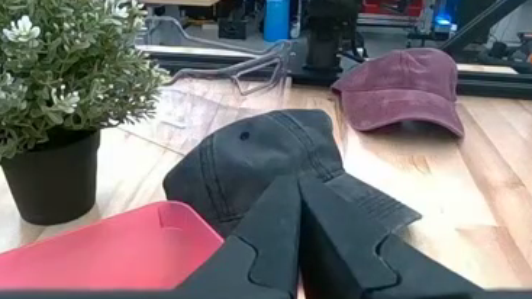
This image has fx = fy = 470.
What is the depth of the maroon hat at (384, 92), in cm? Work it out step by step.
True span ~ 16.5 cm
Endpoints: (335, 92), (454, 92)
Span in pixels = 454 - 335 = 119 px
Distance = focal length * true span / span in pixels = 470 * 16.5 / 119 = 65.2 cm
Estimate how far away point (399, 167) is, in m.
0.521
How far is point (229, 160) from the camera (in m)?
0.399
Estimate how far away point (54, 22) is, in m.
0.333
